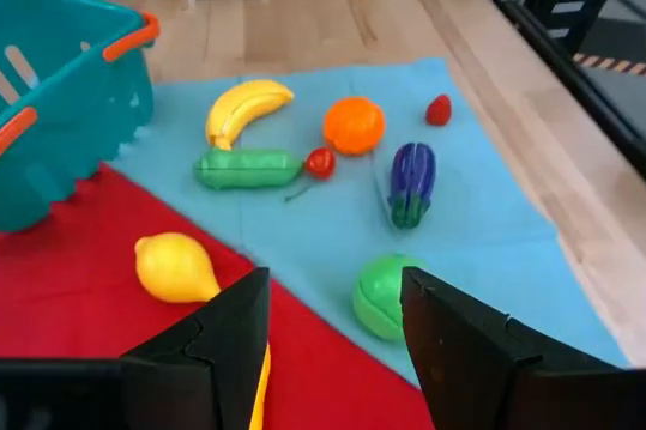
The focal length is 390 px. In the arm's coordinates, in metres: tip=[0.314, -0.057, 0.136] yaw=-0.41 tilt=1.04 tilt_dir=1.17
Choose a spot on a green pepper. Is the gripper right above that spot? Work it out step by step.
Green pepper: pixel (380, 295)
Where the gripper would land: (319, 410)
Gap right in the picture ~ 0.037 m
Gap up in the picture ~ 0.053 m
Picture right, in the arm's axes = (cos(yaw), sin(yaw)) = (cos(-0.41), sin(-0.41)) = (0.917, -0.399)
Picture up, in the arm's axes = (-sin(yaw), cos(yaw)) = (0.399, 0.917)
Move = gap right * picture right + gap up * picture up = 0.037 * (0.917, -0.399) + 0.053 * (0.399, 0.917) = (0.055, 0.034) m
Goal = tip + move = (0.314, -0.057) + (0.055, 0.034) = (0.369, -0.023) m
Length of the move = sqrt(0.055**2 + 0.034**2) = 0.065 m
Lined up (within 0.02 m)? 0.065 >= 0.02, so no
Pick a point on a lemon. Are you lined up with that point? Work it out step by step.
Lemon: pixel (176, 266)
Where the gripper would land: (319, 410)
Gap right in the picture ~ -0.085 m
Gap up in the picture ~ 0.076 m
Picture right, in the arm's axes = (cos(yaw), sin(yaw)) = (cos(-0.41), sin(-0.41)) = (0.917, -0.399)
Picture up, in the arm's axes = (-sin(yaw), cos(yaw)) = (0.399, 0.917)
Move = gap right * picture right + gap up * picture up = -0.085 * (0.917, -0.399) + 0.076 * (0.399, 0.917) = (-0.048, 0.104) m
Goal = tip + move = (0.314, -0.057) + (-0.048, 0.104) = (0.266, 0.047) m
Length of the move = sqrt((-0.048)**2 + 0.104**2) = 0.115 m
Lined up (within 0.02 m)? 0.115 >= 0.02, so no
